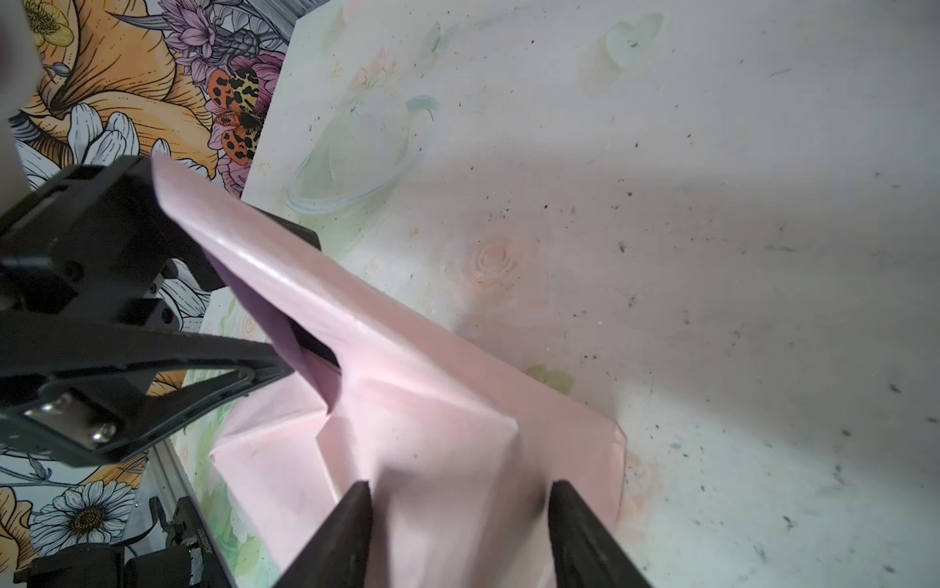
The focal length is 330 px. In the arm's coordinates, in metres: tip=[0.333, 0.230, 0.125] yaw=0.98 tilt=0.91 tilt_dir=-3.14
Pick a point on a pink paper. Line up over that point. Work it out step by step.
Pink paper: at (458, 437)
Where the gripper would land: (457, 500)
Offset right in the image ≈ 0.010 m
Offset up in the image ≈ 0.018 m
Image right, in the arm's axes = (cos(yaw), sin(yaw)) = (cos(0.98), sin(0.98)) = (0.557, 0.830)
Image up, in the arm's axes = (-sin(yaw), cos(yaw)) = (-0.830, 0.557)
Move = offset right · image right + offset up · image up = 0.010 · (0.557, 0.830) + 0.018 · (-0.830, 0.557) = (-0.009, 0.018) m
New position = tip + move = (0.333, 0.230) + (-0.009, 0.018) = (0.324, 0.248) m
Length of the move = √((-0.009)² + 0.018²) = 0.02012 m
Already lined up (within 0.02 m)? 0.02012 ≥ 0.02, so no
